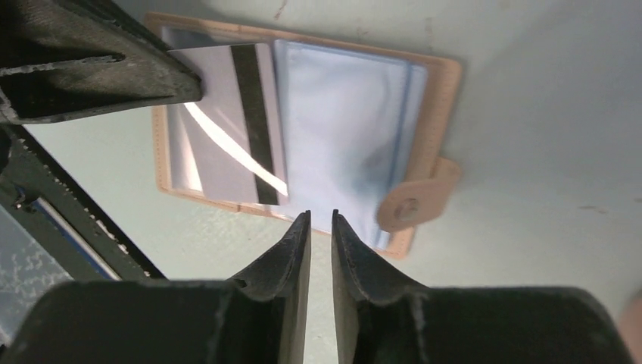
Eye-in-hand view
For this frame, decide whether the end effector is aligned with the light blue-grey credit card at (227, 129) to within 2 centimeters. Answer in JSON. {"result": false}
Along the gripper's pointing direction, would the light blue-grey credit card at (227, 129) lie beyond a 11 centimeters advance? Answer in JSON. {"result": false}
